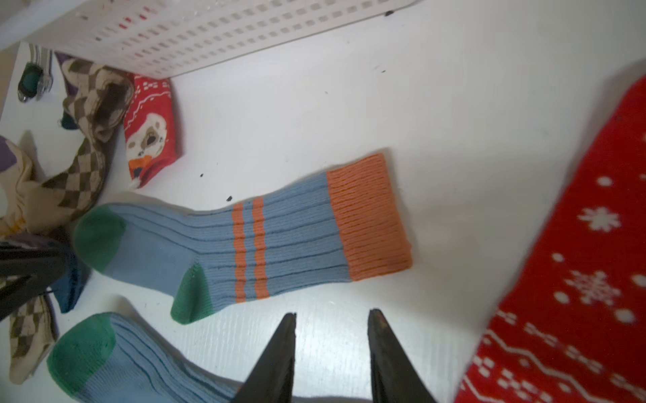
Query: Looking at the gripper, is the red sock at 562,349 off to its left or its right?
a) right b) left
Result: a) right
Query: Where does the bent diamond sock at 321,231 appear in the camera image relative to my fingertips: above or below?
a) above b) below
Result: a) above
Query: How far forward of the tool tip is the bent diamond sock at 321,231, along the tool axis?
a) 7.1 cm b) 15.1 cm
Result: a) 7.1 cm
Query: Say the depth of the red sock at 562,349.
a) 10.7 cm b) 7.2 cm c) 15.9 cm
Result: a) 10.7 cm
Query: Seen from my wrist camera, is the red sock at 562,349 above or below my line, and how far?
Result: Down 1.9 cm
